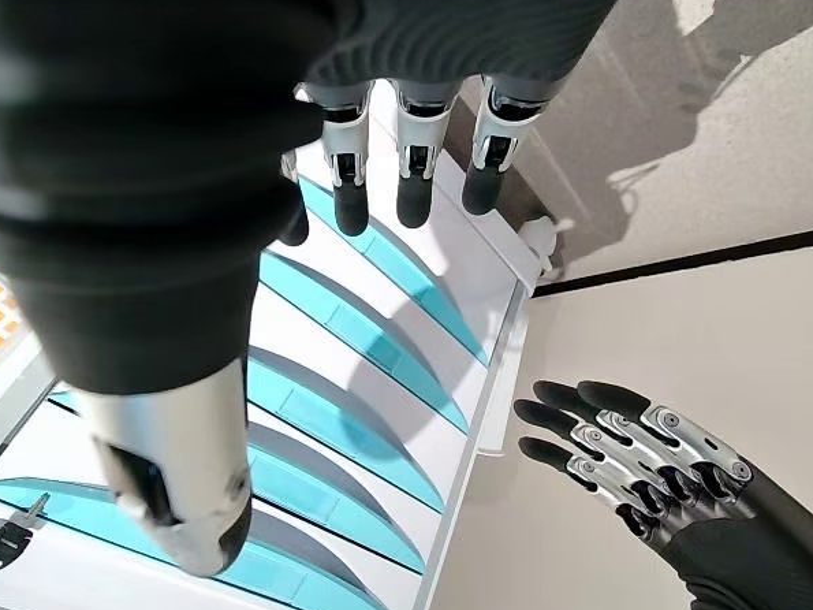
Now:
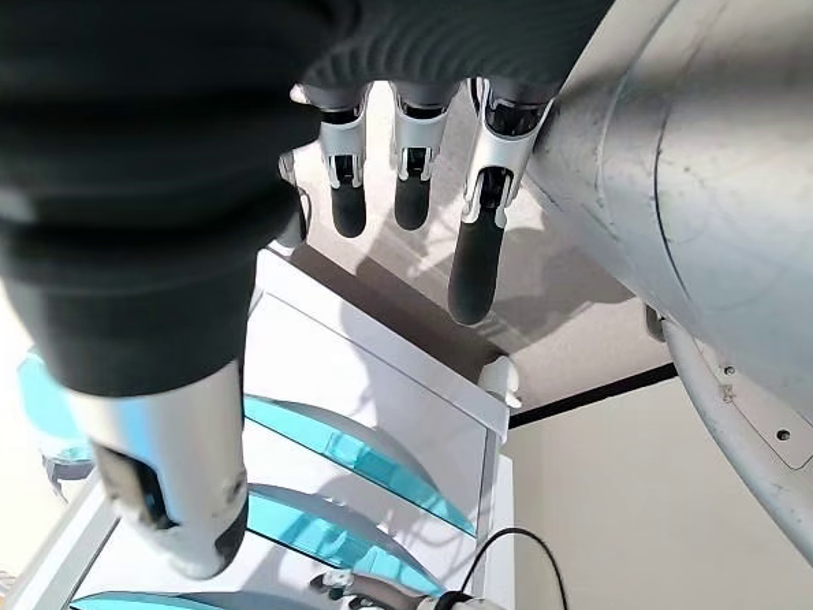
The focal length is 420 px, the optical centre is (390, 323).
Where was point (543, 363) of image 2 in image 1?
[585, 231]
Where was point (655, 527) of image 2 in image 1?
[658, 395]
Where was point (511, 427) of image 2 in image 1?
[527, 295]
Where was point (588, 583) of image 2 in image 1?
hidden
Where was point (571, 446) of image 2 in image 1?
[588, 318]
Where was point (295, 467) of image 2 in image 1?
[340, 262]
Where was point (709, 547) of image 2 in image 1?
[710, 417]
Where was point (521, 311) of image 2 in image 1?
[586, 164]
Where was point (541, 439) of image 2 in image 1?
[557, 309]
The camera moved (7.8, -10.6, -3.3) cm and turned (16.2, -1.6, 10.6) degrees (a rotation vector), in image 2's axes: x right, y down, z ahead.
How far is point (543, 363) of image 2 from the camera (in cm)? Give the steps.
In image 1: (585, 231)
Lens distortion: small
Corrected for the turn = (585, 231) rotated by (-16.2, 1.6, -10.6) degrees = (584, 316)
Parallax in y = 316 - 363 = -47 px
Pixels from centre = 316 - 323 = -7 px
Depth = (focal length * move down - pixels from centre * move ahead) / parallax = (420 * (-10.6) - (-7) * (-3.3)) / (-47) = (-4452 - 23.1) / (-47) = -4475.1 / (-47) = 95.2 cm
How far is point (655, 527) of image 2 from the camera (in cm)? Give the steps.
In image 1: (658, 395)
Lens distortion: small
Corrected for the turn = (658, 395) rotated by (-16.2, 1.6, -10.6) degrees = (718, 470)
Parallax in x = 718 - 655 = 63 px
Pixels from centre = 718 - 390 = 328 px
Depth = (focal length * move right - pixels from centre * move ahead) / parallax = (420 * 7.8 - 328 * (-3.3)) / 63 = (3276 - (-1082.4)) / 63 = 4358.4 / 63 = 69.2 cm
